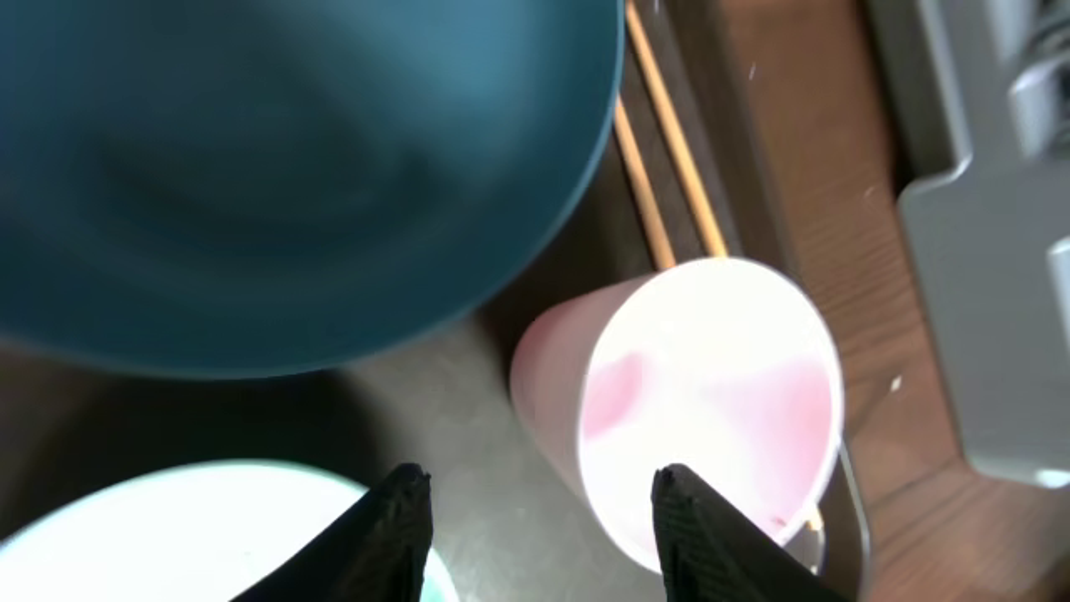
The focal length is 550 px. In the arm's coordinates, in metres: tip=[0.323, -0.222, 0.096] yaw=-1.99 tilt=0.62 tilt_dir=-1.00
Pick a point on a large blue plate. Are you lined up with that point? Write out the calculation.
Large blue plate: pixel (295, 168)
Spot straight below the gripper: (428, 408)
Offset right in the image ≈ -0.046 m
Offset up in the image ≈ 0.079 m
Image right, in the arm's axes = (cos(yaw), sin(yaw)) = (cos(-1.99), sin(-1.99)) = (-0.407, -0.913)
Image up, in the arm's axes = (-sin(yaw), cos(yaw)) = (0.913, -0.407)
Move = offset right * image right + offset up * image up = -0.046 * (-0.407, -0.913) + 0.079 * (0.913, -0.407) = (0.091, 0.010) m
Goal = tip + move = (0.323, -0.222) + (0.091, 0.010) = (0.414, -0.212) m
Length of the move = sqrt(0.091^2 + 0.010^2) = 0.092 m
Lined up (within 0.02 m)? 0.092 >= 0.02, so no
